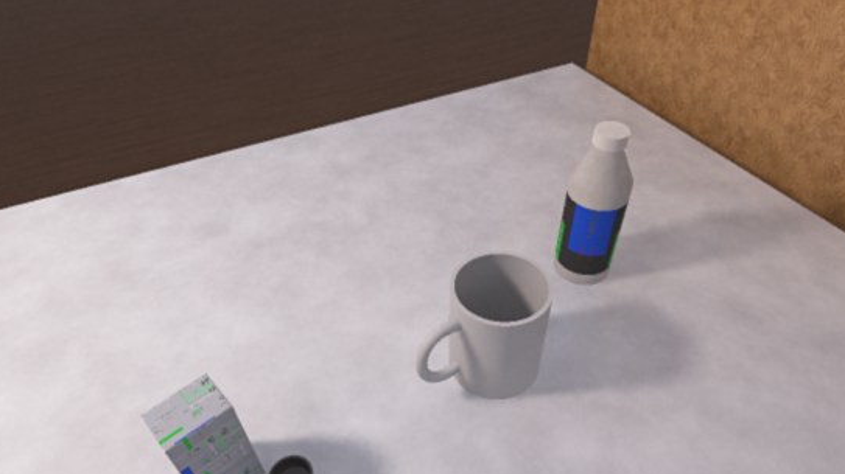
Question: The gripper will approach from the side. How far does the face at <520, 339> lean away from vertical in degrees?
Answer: 0°

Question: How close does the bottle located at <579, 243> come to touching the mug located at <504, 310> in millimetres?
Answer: 90mm

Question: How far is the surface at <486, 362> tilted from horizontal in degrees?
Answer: 90°

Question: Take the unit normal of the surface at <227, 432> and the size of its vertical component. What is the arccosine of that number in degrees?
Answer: 90°

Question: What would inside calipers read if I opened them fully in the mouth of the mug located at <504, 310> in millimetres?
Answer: 75mm

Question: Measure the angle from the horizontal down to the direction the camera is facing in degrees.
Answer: 41°

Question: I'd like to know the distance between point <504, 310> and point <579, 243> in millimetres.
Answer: 102mm

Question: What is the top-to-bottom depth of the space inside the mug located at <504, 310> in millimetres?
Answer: 96mm

